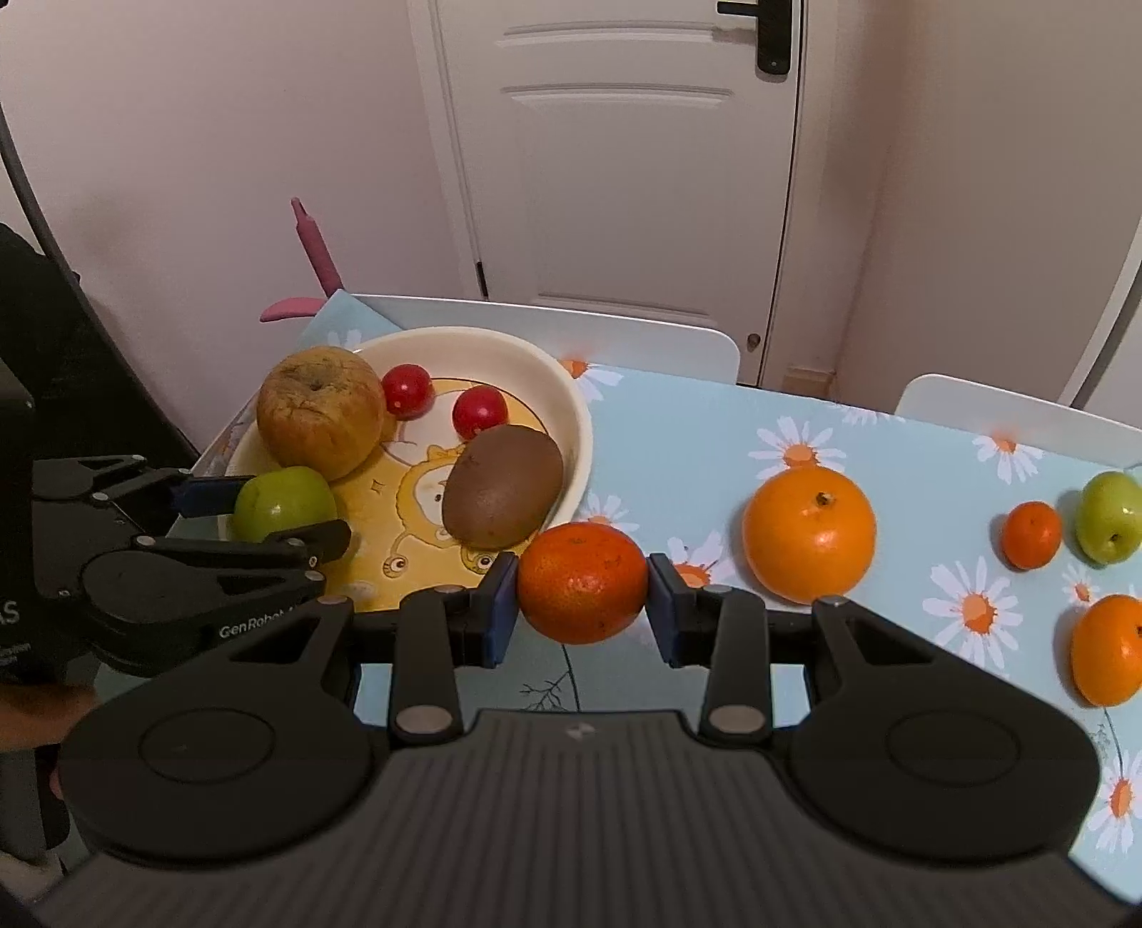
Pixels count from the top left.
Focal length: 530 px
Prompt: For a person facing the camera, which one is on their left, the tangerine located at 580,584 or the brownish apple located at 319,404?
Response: the tangerine

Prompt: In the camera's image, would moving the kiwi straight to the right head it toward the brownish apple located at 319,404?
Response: no

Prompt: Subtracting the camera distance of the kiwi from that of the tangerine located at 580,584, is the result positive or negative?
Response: negative

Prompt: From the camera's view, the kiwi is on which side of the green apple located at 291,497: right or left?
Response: right

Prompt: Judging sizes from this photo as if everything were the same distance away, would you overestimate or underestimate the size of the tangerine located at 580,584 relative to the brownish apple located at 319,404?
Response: overestimate

